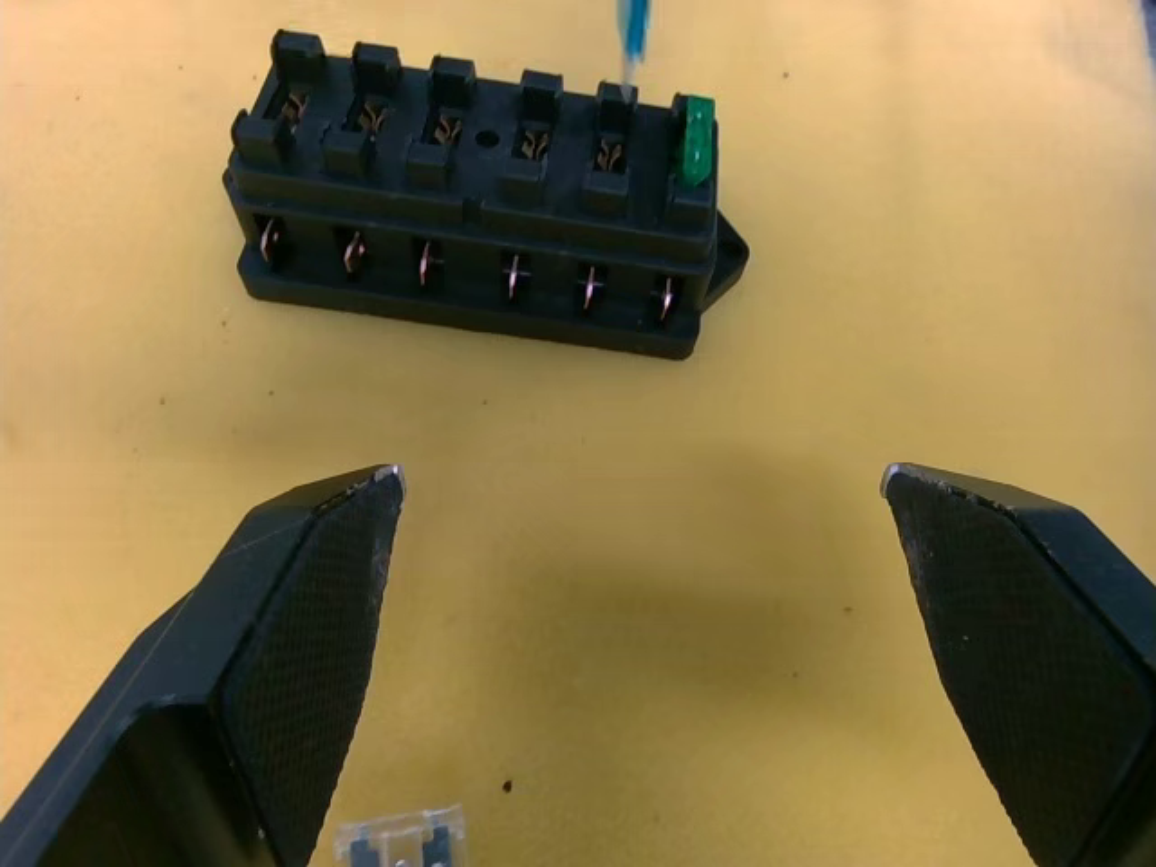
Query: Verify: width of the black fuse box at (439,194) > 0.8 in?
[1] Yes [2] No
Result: 1
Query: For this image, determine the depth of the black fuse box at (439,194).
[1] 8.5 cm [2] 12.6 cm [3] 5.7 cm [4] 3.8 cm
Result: 2
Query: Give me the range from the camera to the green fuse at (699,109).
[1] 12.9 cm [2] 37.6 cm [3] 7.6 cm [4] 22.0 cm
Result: 1
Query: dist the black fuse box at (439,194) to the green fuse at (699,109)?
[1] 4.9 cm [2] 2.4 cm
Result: 1
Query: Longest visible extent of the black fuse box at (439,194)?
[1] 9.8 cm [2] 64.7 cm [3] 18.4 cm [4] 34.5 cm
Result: 1
